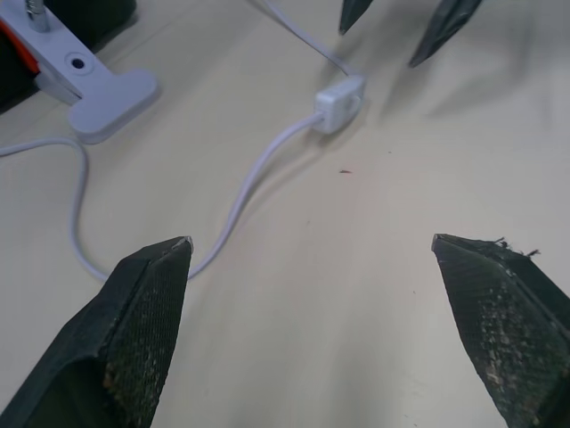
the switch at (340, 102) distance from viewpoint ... 9.4 inches
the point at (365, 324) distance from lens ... 6.9 inches
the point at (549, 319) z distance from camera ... 2.4 inches
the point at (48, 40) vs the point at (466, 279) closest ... the point at (466, 279)
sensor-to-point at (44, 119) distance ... 11.2 inches
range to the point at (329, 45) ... 12.3 inches
